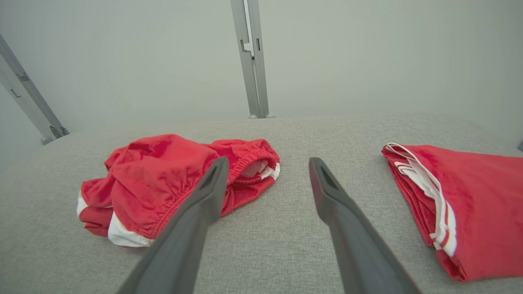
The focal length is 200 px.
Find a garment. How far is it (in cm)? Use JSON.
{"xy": [129, 201], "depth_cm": 20.5}
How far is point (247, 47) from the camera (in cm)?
65.6
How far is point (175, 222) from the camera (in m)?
0.07
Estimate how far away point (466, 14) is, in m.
0.52
